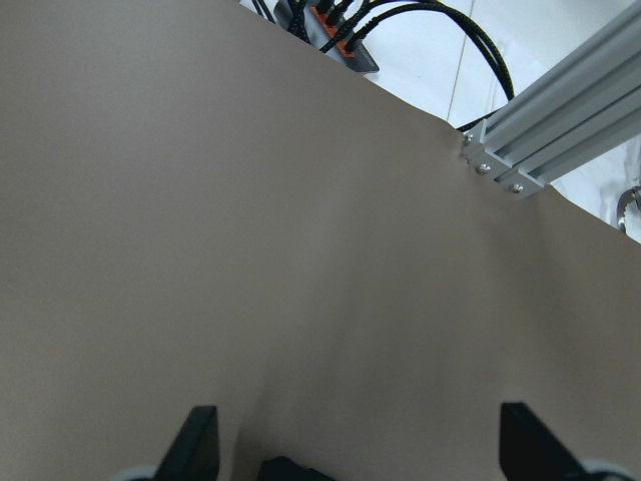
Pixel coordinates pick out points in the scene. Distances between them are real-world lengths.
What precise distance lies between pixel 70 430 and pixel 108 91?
0.606ft

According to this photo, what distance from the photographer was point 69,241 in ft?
0.776

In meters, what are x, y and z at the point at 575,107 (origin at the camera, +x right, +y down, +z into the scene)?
(0.162, -0.086, 0.297)

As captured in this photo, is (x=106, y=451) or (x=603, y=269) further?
(x=603, y=269)

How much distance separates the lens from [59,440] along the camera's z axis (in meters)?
0.202

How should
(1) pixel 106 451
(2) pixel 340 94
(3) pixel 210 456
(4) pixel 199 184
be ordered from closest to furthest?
(3) pixel 210 456 → (1) pixel 106 451 → (4) pixel 199 184 → (2) pixel 340 94

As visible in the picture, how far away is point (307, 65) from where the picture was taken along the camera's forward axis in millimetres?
339

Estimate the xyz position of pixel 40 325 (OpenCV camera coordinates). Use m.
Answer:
(-0.131, 0.038, 0.217)

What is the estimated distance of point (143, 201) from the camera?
259 mm

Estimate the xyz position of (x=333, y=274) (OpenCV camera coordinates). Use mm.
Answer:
(8, 20, 292)

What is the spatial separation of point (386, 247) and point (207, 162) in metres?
0.129

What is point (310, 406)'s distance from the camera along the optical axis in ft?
0.834

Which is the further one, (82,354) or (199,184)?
(199,184)

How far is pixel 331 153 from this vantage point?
0.323 meters

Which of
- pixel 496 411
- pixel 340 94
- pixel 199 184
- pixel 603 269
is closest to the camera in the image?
pixel 199 184

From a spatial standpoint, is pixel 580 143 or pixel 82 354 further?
pixel 580 143

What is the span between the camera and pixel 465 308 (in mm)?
325

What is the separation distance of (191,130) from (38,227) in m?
0.102

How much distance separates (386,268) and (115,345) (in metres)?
0.169

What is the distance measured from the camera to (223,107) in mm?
301

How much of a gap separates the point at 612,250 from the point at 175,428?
38.6 centimetres

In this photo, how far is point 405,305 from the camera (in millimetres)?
306

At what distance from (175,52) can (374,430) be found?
26.2 cm
